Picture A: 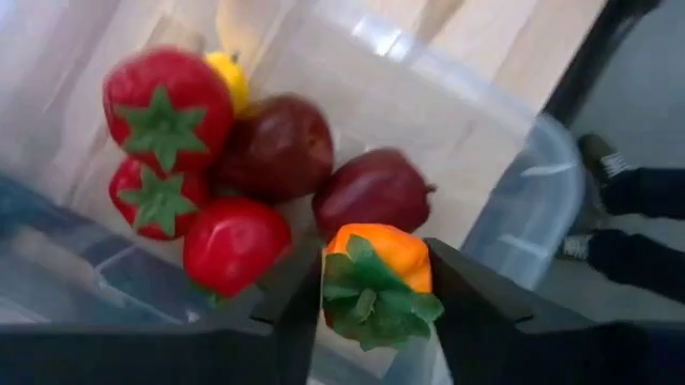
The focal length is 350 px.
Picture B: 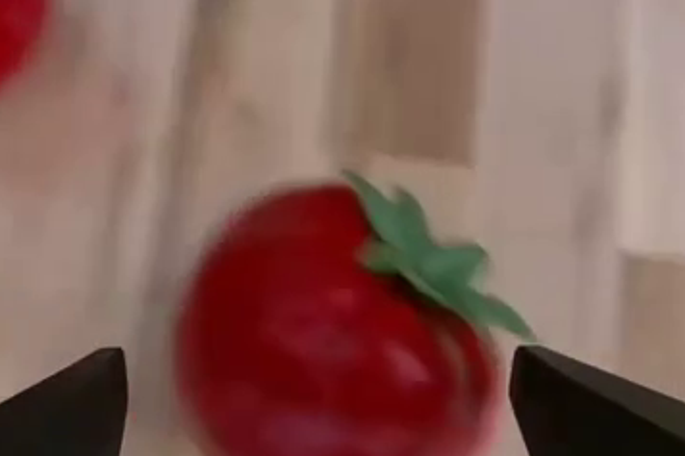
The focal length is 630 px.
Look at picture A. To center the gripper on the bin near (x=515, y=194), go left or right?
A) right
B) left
A
